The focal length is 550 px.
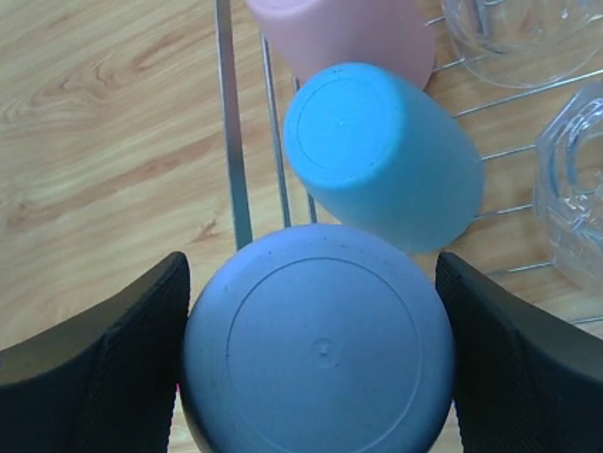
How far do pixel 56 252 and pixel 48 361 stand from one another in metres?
0.402

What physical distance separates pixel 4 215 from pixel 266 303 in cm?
45.2

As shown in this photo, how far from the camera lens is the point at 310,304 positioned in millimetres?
109

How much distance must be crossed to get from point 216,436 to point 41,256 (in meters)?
0.401

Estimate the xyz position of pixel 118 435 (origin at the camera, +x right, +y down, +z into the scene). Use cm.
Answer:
(-3.2, 3.6, 9.9)

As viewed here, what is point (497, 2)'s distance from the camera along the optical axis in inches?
8.46

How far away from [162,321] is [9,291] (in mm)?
405

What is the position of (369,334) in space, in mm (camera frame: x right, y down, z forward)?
(13, 21, 107)

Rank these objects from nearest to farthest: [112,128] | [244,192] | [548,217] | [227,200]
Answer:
[548,217] → [244,192] → [227,200] → [112,128]

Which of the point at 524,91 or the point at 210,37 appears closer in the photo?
the point at 524,91

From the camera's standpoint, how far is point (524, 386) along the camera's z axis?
91 mm

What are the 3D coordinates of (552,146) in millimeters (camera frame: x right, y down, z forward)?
(89, -28, 190)

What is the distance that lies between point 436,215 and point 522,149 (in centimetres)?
8.9

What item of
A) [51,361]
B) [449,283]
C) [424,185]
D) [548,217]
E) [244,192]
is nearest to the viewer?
[51,361]

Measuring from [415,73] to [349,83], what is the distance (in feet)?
0.324

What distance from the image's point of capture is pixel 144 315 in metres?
0.112

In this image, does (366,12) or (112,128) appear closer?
(366,12)

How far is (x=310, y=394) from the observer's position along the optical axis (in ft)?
0.348

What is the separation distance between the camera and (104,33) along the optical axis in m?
0.469

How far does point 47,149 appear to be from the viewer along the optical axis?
1.558ft

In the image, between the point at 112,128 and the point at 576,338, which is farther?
the point at 112,128

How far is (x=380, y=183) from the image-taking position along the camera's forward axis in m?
0.207

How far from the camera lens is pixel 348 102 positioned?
0.680 ft
